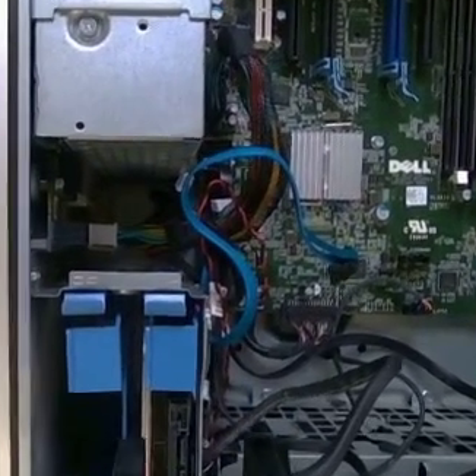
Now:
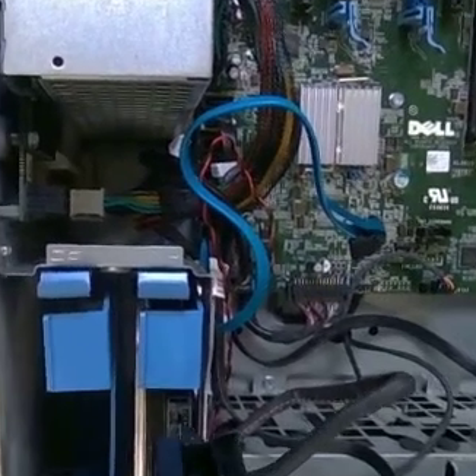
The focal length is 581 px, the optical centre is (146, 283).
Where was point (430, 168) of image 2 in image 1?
[409, 202]
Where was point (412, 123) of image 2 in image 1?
[392, 162]
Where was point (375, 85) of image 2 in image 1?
[358, 129]
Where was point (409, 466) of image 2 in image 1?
[385, 466]
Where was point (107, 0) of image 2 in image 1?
[119, 77]
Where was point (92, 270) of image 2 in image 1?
[107, 292]
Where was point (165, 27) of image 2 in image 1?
[165, 98]
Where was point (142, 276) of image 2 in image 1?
[147, 297]
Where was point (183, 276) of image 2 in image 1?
[181, 297]
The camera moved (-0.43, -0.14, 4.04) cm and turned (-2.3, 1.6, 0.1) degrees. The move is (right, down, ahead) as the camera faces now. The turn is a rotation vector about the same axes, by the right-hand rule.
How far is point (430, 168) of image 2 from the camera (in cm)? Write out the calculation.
Same point in image 1: (409, 202)
Lens distortion: small
Corrected for the turn = (409, 202) rotated by (2.3, -1.6, -0.1) degrees = (391, 179)
Parallax in x = 391 - 430 = -39 px
Pixels from centre = 391 - 146 = 245 px
Depth = (focal length * move right - pixels from centre * move ahead) / parallax = (581 * (-0.43) - 245 * 4.04) / (-39) = (-249.83 - 989.8) / (-39) = -1239.63 / (-39) = 31.8 cm
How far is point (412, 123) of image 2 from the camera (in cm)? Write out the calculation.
Same point in image 1: (392, 162)
Lens distortion: small
Corrected for the turn = (392, 162) rotated by (2.3, -1.6, -0.1) degrees = (375, 139)
Parallax in x = 375 - 412 = -37 px
Pixels from centre = 375 - 146 = 229 px
Depth = (focal length * move right - pixels from centre * move ahead) / parallax = (581 * (-0.43) - 229 * 4.04) / (-37) = (-249.83 - 925.16) / (-37) = -1174.99 / (-37) = 31.8 cm
